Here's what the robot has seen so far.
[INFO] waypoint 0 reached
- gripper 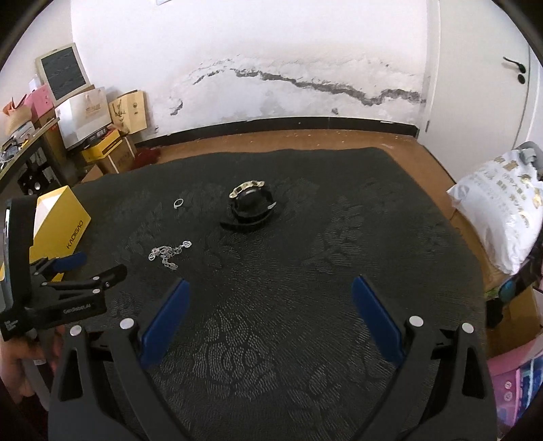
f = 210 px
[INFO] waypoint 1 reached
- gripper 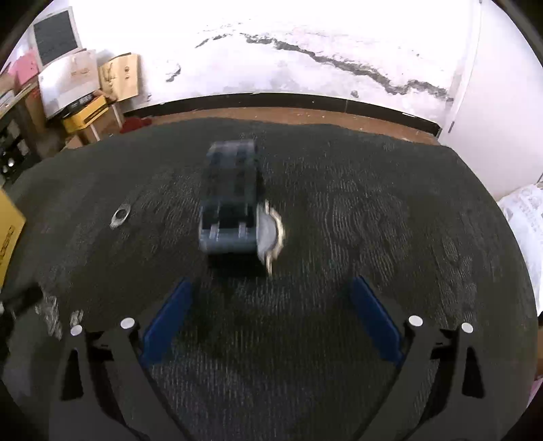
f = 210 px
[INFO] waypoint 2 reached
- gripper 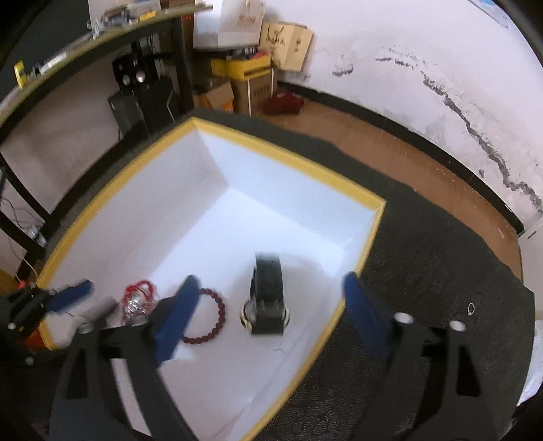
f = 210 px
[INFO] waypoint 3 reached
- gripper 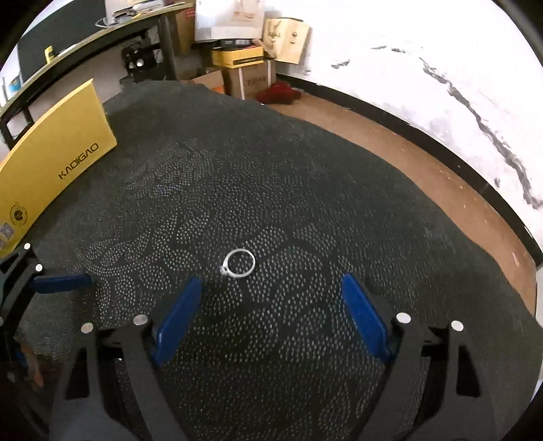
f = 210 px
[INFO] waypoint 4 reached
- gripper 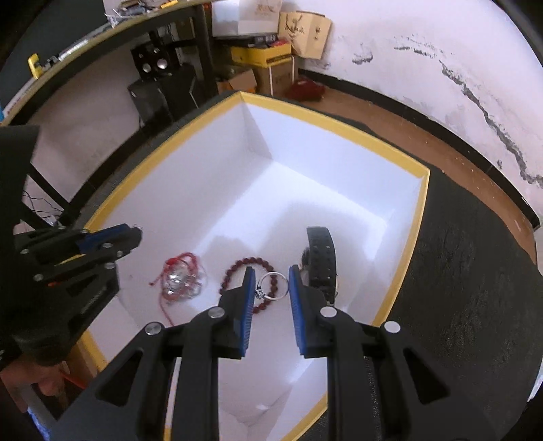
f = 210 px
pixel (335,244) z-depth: 0.234 meters
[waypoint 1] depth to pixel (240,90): 1.154 meters
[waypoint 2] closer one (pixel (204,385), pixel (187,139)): Pixel (204,385)
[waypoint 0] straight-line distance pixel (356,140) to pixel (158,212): 1.406 meters
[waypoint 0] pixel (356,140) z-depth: 1.335 meters
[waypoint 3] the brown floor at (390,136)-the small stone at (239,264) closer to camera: The small stone
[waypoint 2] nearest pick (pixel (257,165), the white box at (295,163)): The white box at (295,163)
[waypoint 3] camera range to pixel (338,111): 1.164 meters
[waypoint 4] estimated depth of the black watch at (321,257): 0.166 meters
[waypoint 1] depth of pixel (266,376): 0.084 meters
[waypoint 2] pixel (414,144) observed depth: 1.130 meters
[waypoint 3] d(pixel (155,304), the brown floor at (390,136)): 1.323 meters
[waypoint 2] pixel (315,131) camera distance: 1.137 meters
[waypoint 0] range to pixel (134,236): 0.305 meters
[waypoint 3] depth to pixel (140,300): 0.111 meters
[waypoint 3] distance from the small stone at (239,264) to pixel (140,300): 0.074 meters
